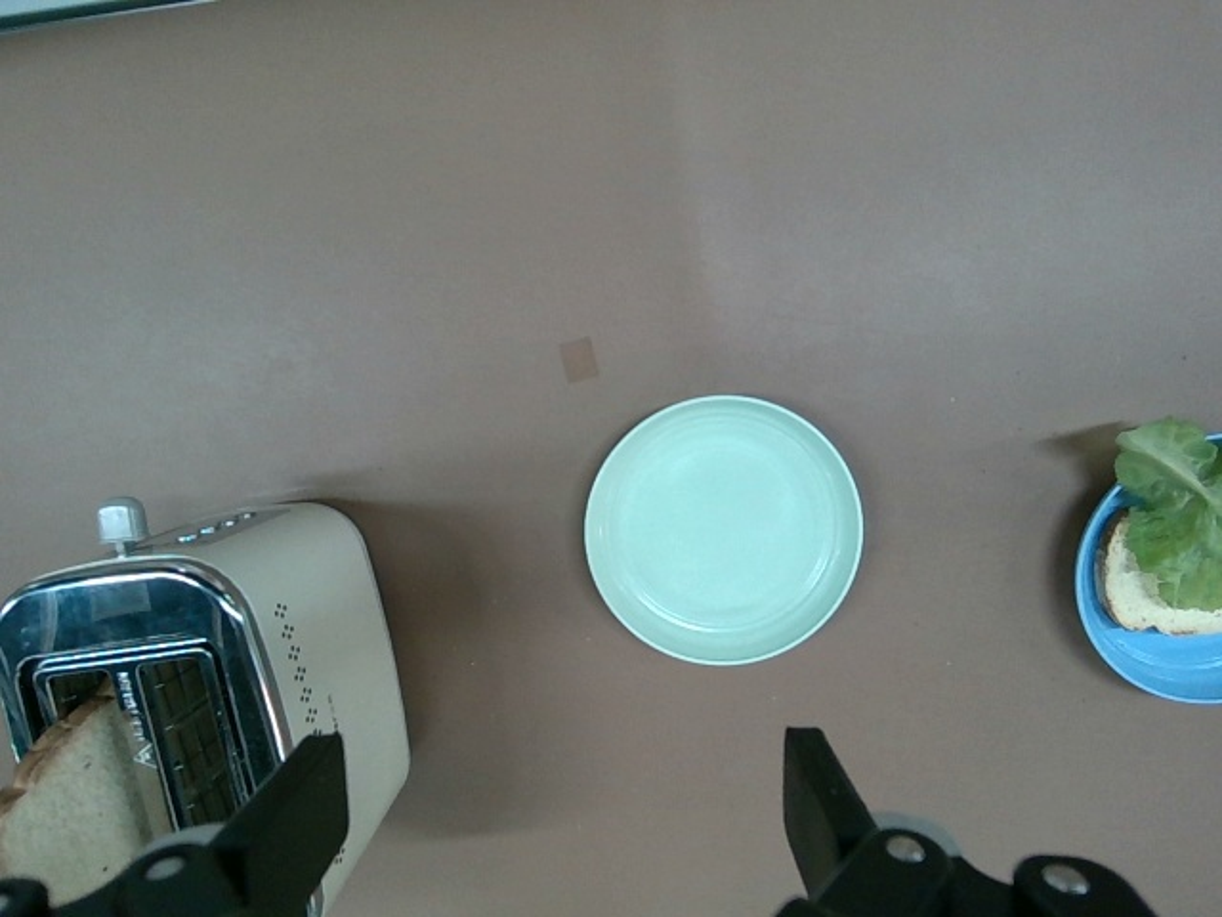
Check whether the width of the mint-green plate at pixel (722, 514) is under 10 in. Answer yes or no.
Yes
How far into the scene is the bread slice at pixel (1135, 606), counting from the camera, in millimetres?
532 mm
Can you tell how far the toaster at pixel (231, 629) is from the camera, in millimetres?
393 mm
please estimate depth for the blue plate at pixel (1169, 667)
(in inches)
21.4 in
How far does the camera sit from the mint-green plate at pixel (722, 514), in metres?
0.547 m
